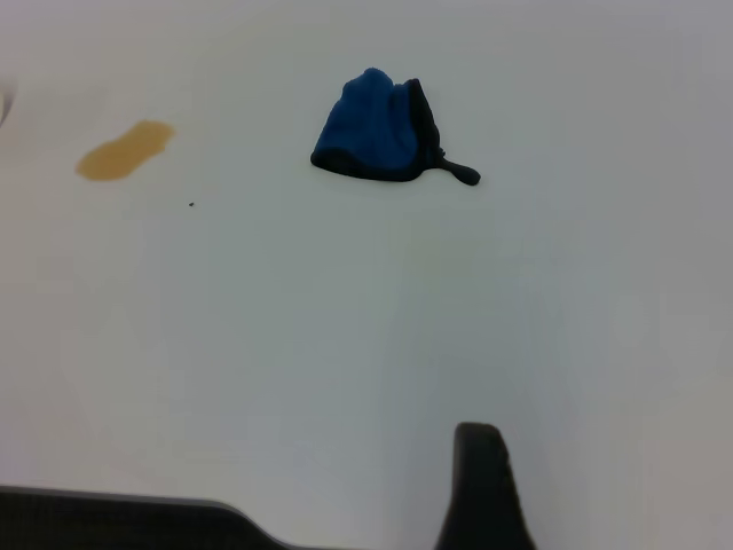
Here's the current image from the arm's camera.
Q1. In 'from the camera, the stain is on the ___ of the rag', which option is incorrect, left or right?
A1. Right

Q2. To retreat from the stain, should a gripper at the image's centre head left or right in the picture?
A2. Right

